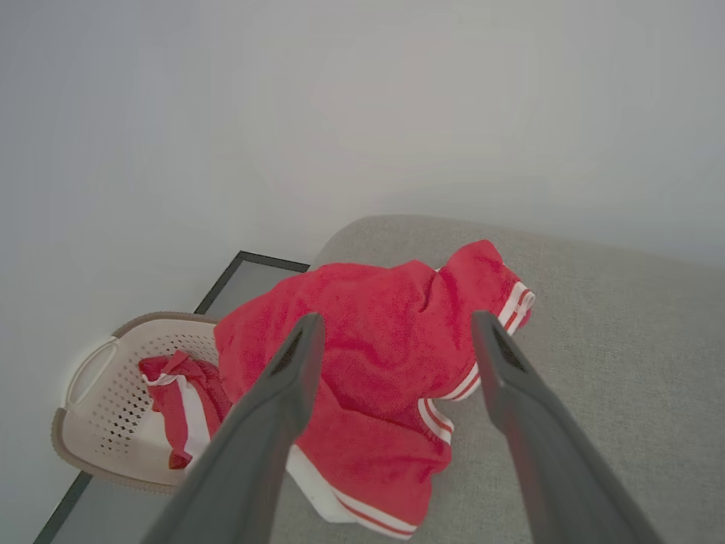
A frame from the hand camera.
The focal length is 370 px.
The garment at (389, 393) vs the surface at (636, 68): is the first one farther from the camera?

No.

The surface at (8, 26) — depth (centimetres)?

Close to 39.5 centimetres.

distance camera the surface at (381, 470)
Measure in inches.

Around 9.0 inches.

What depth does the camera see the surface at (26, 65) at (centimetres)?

The depth is 42.3 centimetres.

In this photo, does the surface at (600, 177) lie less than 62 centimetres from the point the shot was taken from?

Yes.

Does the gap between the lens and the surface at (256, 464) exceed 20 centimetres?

No.

